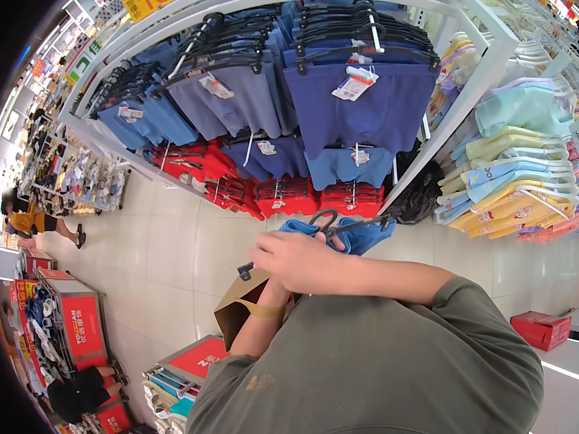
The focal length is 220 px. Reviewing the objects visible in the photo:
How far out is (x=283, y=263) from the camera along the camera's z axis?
26.0 cm

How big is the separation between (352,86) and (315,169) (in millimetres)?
473

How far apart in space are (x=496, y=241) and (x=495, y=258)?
5.29 inches

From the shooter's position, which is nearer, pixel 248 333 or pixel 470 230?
pixel 248 333

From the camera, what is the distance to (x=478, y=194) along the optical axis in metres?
0.544

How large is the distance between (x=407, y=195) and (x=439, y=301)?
3.386 feet

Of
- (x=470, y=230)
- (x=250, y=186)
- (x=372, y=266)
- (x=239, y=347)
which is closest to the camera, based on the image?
(x=372, y=266)

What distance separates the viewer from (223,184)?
1250 millimetres

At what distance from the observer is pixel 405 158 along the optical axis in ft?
4.127

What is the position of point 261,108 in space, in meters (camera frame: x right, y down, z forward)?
(-0.077, -0.270, 0.511)

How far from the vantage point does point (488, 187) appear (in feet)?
1.626

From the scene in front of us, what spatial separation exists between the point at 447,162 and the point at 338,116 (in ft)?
3.378

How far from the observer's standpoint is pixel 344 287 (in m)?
0.272

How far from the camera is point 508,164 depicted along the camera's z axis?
40.1cm

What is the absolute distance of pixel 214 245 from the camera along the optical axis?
1.646m

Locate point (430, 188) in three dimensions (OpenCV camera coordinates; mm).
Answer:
(747, -157, 1008)

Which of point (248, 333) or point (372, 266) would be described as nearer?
point (372, 266)

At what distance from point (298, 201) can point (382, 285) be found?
90.8cm

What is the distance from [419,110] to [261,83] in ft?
1.212

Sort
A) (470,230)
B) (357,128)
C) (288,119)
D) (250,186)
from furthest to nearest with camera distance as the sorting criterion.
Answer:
(250,186) → (470,230) → (288,119) → (357,128)

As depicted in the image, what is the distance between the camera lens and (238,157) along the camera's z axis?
0.830 m

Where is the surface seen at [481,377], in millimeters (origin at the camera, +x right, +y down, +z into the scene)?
(165, 148, 101)
